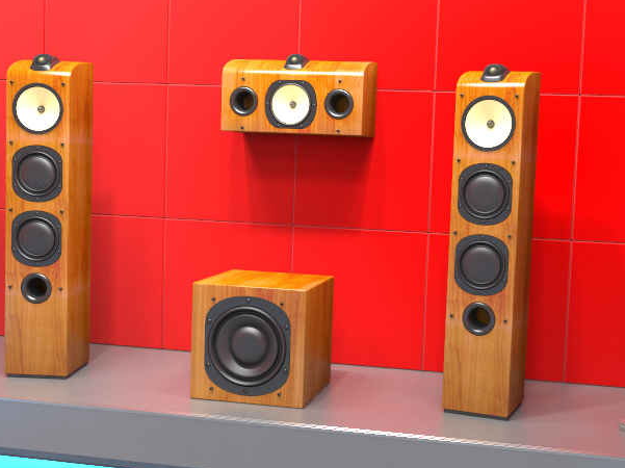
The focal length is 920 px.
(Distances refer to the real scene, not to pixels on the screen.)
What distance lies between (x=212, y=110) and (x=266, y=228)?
477 mm

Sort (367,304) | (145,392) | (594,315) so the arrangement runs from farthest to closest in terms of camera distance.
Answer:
(367,304) → (594,315) → (145,392)

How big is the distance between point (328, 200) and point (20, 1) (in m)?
1.42

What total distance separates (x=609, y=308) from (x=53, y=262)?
186cm

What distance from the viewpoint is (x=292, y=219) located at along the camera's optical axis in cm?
339

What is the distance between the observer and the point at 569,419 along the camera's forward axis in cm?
273

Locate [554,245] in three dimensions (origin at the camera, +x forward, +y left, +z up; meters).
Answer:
(3.15, -0.84, -0.04)

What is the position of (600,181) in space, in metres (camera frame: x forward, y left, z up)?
(3.09, -0.98, 0.18)

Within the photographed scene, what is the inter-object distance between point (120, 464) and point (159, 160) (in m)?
1.13

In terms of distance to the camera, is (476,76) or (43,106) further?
(43,106)

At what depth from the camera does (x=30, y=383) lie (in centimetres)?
302

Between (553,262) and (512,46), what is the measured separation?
76cm

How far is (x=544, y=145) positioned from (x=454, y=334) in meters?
0.81

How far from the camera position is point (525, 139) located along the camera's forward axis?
2.67 m

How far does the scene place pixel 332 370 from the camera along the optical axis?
10.8ft

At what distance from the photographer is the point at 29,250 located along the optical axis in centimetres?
304

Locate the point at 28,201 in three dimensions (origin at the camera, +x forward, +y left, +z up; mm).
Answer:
(3031, 908, 105)

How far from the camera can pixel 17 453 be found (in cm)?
307

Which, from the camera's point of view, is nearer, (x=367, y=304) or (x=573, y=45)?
(x=573, y=45)

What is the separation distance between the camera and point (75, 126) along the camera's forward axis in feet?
10.0

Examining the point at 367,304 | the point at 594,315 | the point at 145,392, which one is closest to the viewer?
the point at 145,392

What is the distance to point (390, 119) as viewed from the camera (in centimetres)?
326

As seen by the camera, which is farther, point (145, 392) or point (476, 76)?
point (145, 392)
